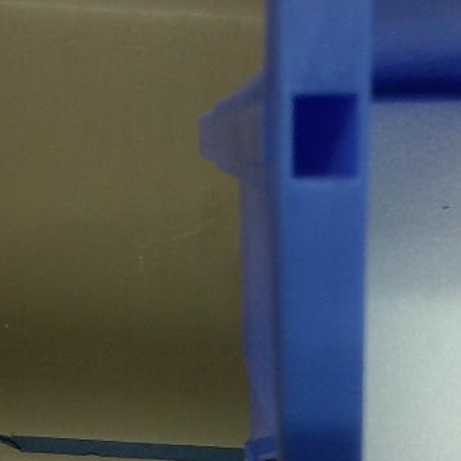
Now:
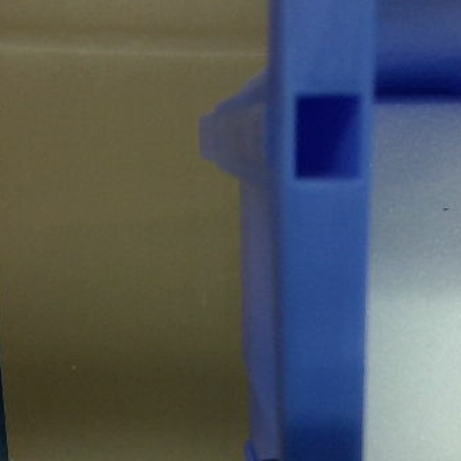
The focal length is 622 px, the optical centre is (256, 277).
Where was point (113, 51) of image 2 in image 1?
out of view
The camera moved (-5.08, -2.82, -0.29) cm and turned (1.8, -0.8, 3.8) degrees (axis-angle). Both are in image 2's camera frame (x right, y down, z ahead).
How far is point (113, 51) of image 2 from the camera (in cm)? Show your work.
Match in image 1: out of view, so can't triangulate
Estimated depth ≈ 29.9 cm
